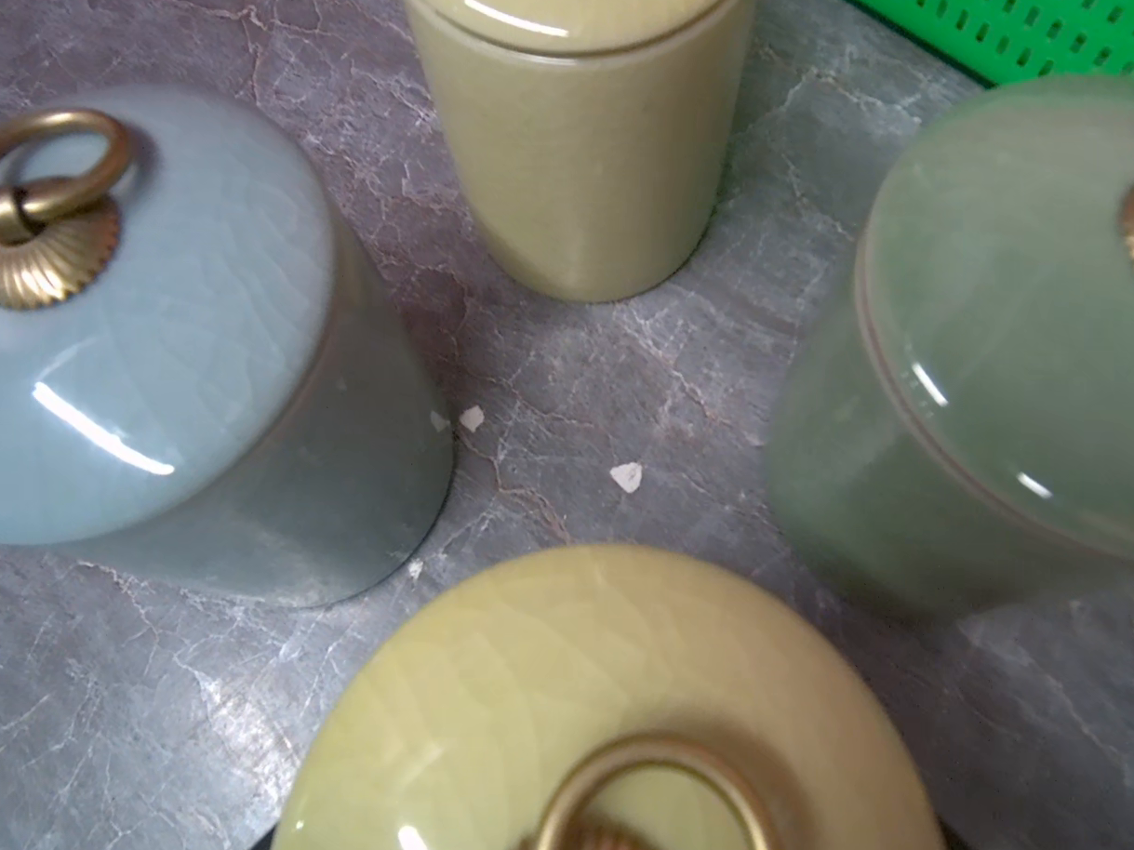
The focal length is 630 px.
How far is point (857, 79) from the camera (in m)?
0.217
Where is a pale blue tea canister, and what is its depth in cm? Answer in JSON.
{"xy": [133, 378], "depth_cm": 9.1}
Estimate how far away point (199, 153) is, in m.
0.101
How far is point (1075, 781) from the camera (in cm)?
15.2
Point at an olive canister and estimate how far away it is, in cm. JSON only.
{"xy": [1106, 378], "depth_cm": 8.3}
